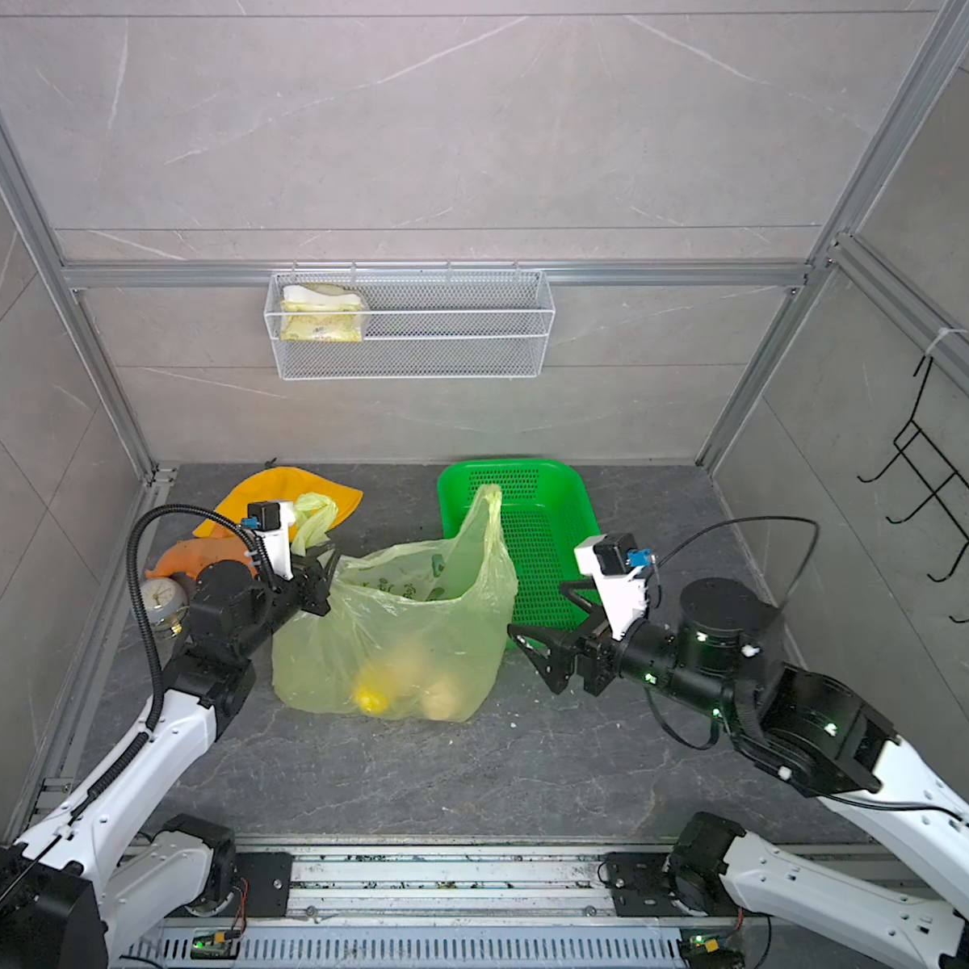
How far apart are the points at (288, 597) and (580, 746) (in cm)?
50.3
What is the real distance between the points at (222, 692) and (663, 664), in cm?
41.5
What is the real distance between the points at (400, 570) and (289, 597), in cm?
19.7
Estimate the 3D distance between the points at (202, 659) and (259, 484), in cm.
60.0
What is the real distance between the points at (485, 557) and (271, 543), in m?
0.25
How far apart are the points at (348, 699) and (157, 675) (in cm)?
34.4
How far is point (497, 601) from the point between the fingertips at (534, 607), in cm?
7.6
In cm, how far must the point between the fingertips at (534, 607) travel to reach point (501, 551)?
7.9
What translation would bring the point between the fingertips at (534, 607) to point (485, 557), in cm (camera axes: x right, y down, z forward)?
-4.5, -5.0, 4.9
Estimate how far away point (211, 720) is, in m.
0.57
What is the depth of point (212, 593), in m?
0.59
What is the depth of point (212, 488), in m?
1.20
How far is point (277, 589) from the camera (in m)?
0.68
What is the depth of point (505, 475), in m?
1.12
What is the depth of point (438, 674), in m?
0.88
